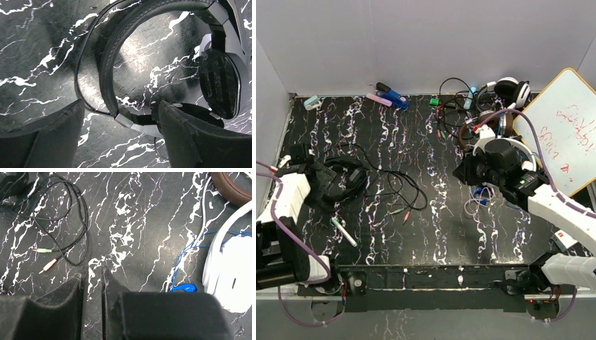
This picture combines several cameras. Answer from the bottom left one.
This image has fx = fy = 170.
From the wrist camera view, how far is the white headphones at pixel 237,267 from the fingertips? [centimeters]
15.3 centimeters.

